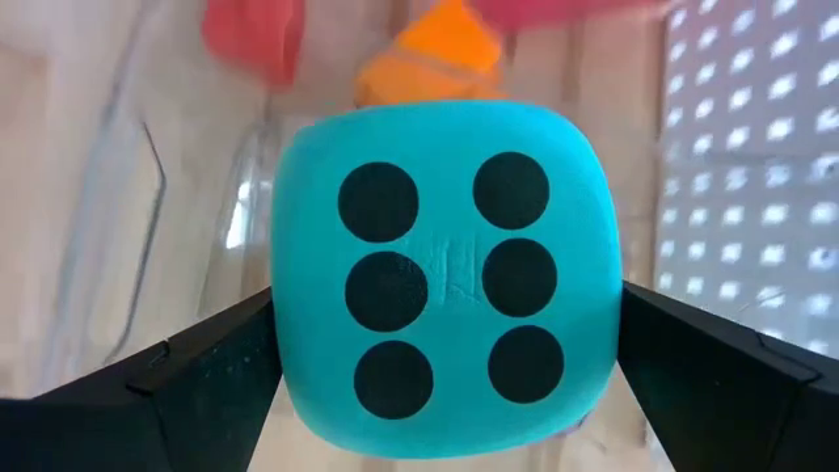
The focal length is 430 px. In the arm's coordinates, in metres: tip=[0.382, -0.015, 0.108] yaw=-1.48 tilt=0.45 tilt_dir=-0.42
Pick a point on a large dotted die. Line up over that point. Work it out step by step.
Large dotted die: at (443, 275)
Where the gripper would land: (458, 307)
Error right in the image ≈ -0.009 m
Error up in the image ≈ 0.009 m
Image right, in the arm's axes = (cos(yaw), sin(yaw)) = (cos(-1.48), sin(-1.48)) = (0.091, -0.996)
Image up, in the arm's axes = (-sin(yaw), cos(yaw)) = (0.996, 0.091)
Move = error right * image right + error up * image up = -0.009 * (0.091, -0.996) + 0.009 * (0.996, 0.091) = (0.008, 0.010) m
Target = tip + move = (0.382, -0.015) + (0.008, 0.010) = (0.390, -0.005) m
Distance to move = sqrt(0.008^2 + 0.010^2) = 0.013 m
Lined up already (within 0.02 m)? 0.013 < 0.02, so yes
